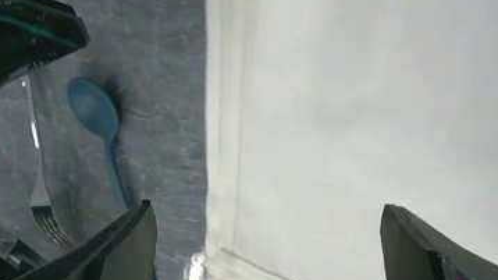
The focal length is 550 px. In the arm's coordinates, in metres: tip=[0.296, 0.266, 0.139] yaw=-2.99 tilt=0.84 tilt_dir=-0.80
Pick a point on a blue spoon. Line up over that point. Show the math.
Blue spoon: at (93, 107)
Going straight down, the gripper lands at: (418, 139)
Offset right in the picture ≈ -0.213 m
Offset up in the picture ≈ 0.001 m
Picture right, in the arm's axes = (cos(yaw), sin(yaw)) = (cos(-2.99), sin(-2.99)) = (-0.989, -0.151)
Picture up, in the arm's axes = (-sin(yaw), cos(yaw)) = (0.151, -0.989)
Move = offset right × picture right + offset up × picture up = -0.213 × (-0.989, -0.151) + 0.001 × (0.151, -0.989) = (0.211, 0.031) m
Goal = tip + move = (0.296, 0.266) + (0.211, 0.031) = (0.507, 0.297) m
Distance to move = √(0.211² + 0.031²) = 0.213 m
Lined up before moving (within 0.02 m)? 0.213 ≥ 0.02, so no
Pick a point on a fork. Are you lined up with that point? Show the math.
Fork: at (42, 204)
Going straight down, the gripper lands at: (418, 139)
Offset right in the picture ≈ -0.278 m
Offset up in the picture ≈ -0.075 m
Picture right, in the arm's axes = (cos(yaw), sin(yaw)) = (cos(-2.99), sin(-2.99)) = (-0.989, -0.151)
Picture up, in the arm's axes = (-sin(yaw), cos(yaw)) = (0.151, -0.989)
Move = offset right × picture right + offset up × picture up = -0.278 × (-0.989, -0.151) + (-0.075) × (0.151, -0.989) = (0.264, 0.116) m
Goal = tip + move = (0.296, 0.266) + (0.264, 0.116) = (0.560, 0.382) m
Distance to move = √(0.264² + 0.116²) = 0.288 m
Lined up (within 0.02 m)? 0.288 ≥ 0.02, so no
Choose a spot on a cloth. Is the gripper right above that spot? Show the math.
Cloth: at (465, 17)
Going straight down, the gripper lands at: (418, 139)
Offset right in the picture ≈ 0.018 m
Offset up in the picture ≈ 0.055 m
Picture right, in the arm's axes = (cos(yaw), sin(yaw)) = (cos(-2.99), sin(-2.99)) = (-0.989, -0.151)
Picture up, in the arm's axes = (-sin(yaw), cos(yaw)) = (0.151, -0.989)
Move = offset right × picture right + offset up × picture up = 0.018 × (-0.989, -0.151) + 0.055 × (0.151, -0.989) = (-0.009, -0.057) m
Goal = tip + move = (0.296, 0.266) + (-0.009, -0.057) = (0.287, 0.209) m
Distance to move = √((-0.009)² + (-0.057)²) = 0.058 m
Lined up (within 0.02 m)? 0.058 ≥ 0.02, so no
